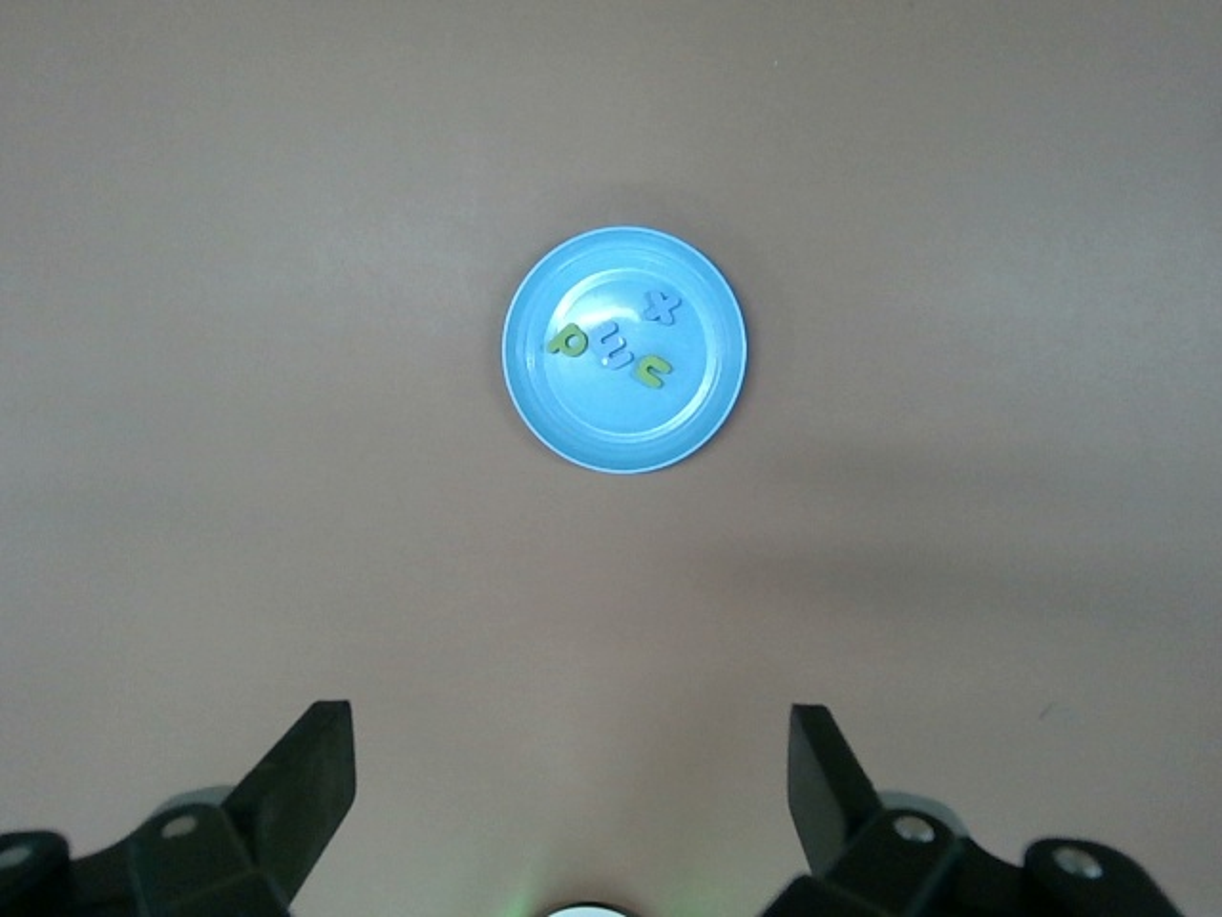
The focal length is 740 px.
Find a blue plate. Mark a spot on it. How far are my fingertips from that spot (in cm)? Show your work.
Where the fingertips would meet: pixel (570, 746), depth ≈ 16.4 cm
Blue plate: pixel (625, 335), depth ≈ 61.6 cm
Forward = object depth - fingertip depth = 61.6 - 16.4 = 45.2 cm
Right of the fingertips ≈ 1.7 cm
Down from the fingertips ≈ -17.1 cm
Straight-line distance = sqrt(forward^2 + right^2 + down^2) = sqrt(45.2^2 + 1.7^2 + (-17.1)^2) = 48.4 cm
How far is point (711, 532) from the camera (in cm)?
64.4
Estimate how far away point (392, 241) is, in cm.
62.0
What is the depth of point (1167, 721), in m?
0.646
